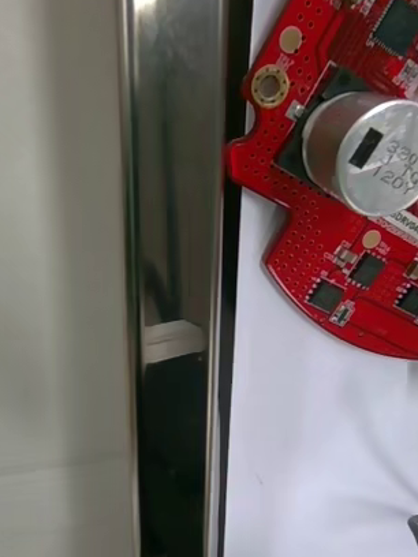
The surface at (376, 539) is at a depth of 0.151 m.
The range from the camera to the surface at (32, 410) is 0.115 m.
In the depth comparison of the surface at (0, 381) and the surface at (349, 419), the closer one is the surface at (0, 381).
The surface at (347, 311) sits 0.125 m from the camera.
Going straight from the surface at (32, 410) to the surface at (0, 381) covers 0.010 m.
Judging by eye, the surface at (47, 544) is 0.125 m from the camera.
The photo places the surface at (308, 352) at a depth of 0.127 m.
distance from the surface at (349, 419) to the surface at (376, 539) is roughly 0.044 m
